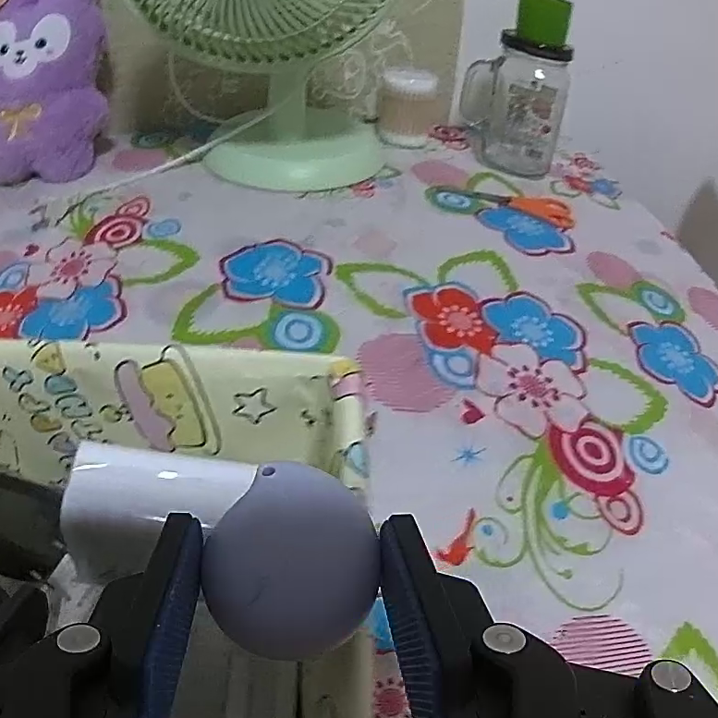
Which is the shorter object by length in real life, the grey ball or the purple plush toy?
=> the grey ball
To land on the purple plush toy, should the grey ball move up or down on screen?
=> up
If the grey ball stays put, does the purple plush toy need a nudge closer to the camera or farther from the camera to meet it?
=> closer
